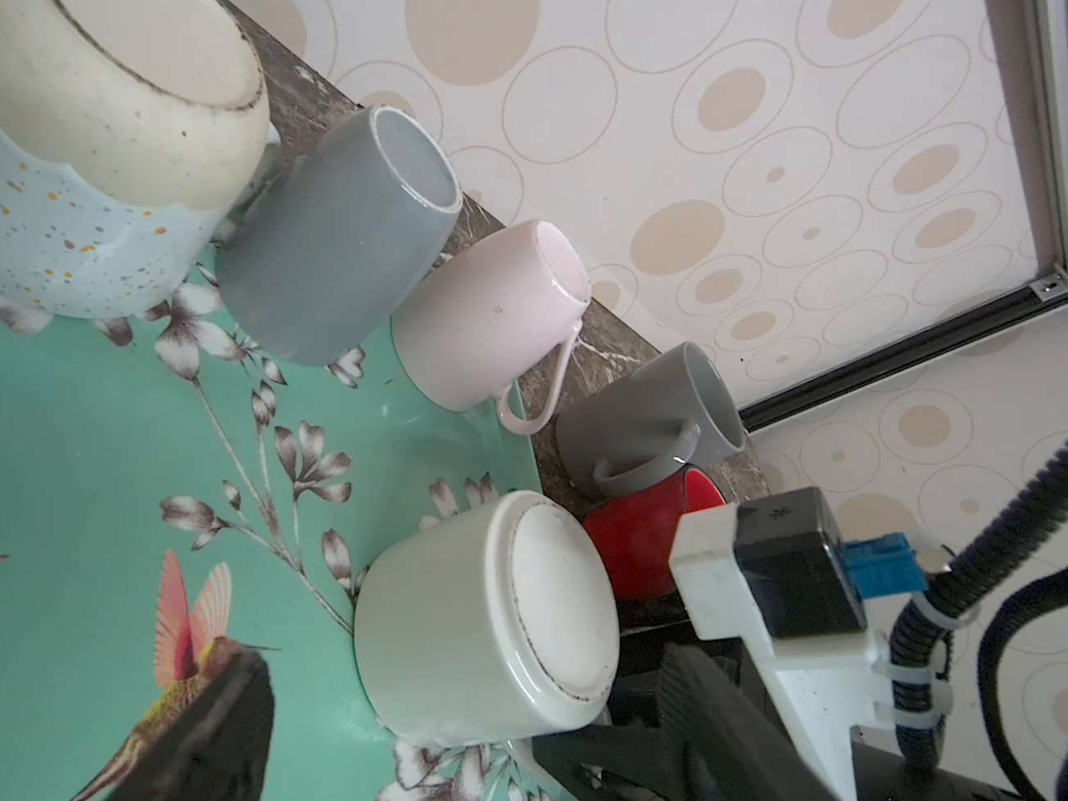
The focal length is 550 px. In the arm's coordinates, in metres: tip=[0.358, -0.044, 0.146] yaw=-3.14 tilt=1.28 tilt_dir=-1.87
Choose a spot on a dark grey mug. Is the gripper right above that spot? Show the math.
Dark grey mug: at (659, 423)
Where the gripper would land: (152, 765)
Error right in the picture ≈ 0.237 m
Error up in the picture ≈ 0.191 m
Picture right, in the arm's axes = (cos(yaw), sin(yaw)) = (cos(-3.14), sin(-3.14)) = (-1.000, -0.002)
Picture up, in the arm's axes = (-sin(yaw), cos(yaw)) = (0.002, -1.000)
Move = error right × picture right + error up × picture up = 0.237 × (-1.000, -0.002) + 0.191 × (0.002, -1.000) = (-0.237, -0.191) m
New position = tip + move = (0.358, -0.044) + (-0.237, -0.191) = (0.121, -0.235) m
Length of the move = √((-0.237)² + (-0.191)²) = 0.304 m
Lined up (within 0.02 m)? 0.304 ≥ 0.02, so no
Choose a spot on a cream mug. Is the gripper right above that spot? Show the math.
Cream mug: at (98, 137)
Where the gripper would land: (152, 765)
Error right in the picture ≈ -0.090 m
Error up in the picture ≈ 0.124 m
Picture right, in the arm's axes = (cos(yaw), sin(yaw)) = (cos(-3.14), sin(-3.14)) = (-1.000, -0.002)
Picture up, in the arm's axes = (-sin(yaw), cos(yaw)) = (0.002, -1.000)
Move = error right × picture right + error up × picture up = -0.090 × (-1.000, -0.002) + 0.124 × (0.002, -1.000) = (0.090, -0.124) m
New position = tip + move = (0.358, -0.044) + (0.090, -0.124) = (0.448, -0.168) m
Length of the move = √(0.090² + (-0.124)²) = 0.153 m
Lined up (within 0.02 m)? 0.153 ≥ 0.02, so no
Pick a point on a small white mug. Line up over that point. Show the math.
Small white mug: at (496, 307)
Where the gripper would land: (152, 765)
Error right in the picture ≈ 0.084 m
Error up in the picture ≈ 0.193 m
Picture right, in the arm's axes = (cos(yaw), sin(yaw)) = (cos(-3.14), sin(-3.14)) = (-1.000, -0.002)
Picture up, in the arm's axes = (-sin(yaw), cos(yaw)) = (0.002, -1.000)
Move = error right × picture right + error up × picture up = 0.084 × (-1.000, -0.002) + 0.193 × (0.002, -1.000) = (-0.084, -0.193) m
New position = tip + move = (0.358, -0.044) + (-0.084, -0.193) = (0.274, -0.237) m
Length of the move = √((-0.084)² + (-0.193)²) = 0.210 m
Lined up already (within 0.02 m)? 0.210 ≥ 0.02, so no
